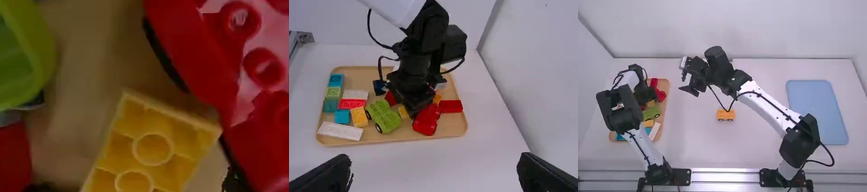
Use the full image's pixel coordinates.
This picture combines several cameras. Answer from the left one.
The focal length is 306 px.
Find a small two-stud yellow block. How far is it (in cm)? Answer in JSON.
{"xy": [145, 162], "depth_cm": 8.8}
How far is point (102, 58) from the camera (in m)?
0.106
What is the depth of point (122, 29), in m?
0.101
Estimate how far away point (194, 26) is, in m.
0.073
